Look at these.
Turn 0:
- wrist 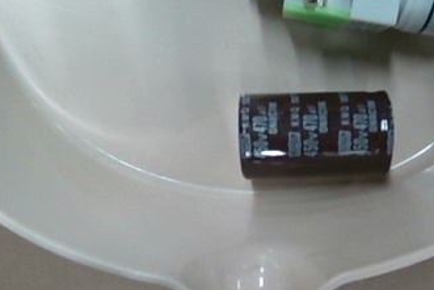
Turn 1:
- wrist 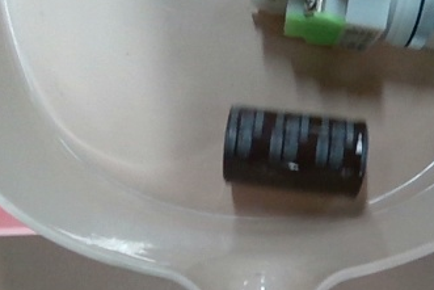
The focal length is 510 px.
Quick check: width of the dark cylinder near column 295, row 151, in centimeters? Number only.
2.6
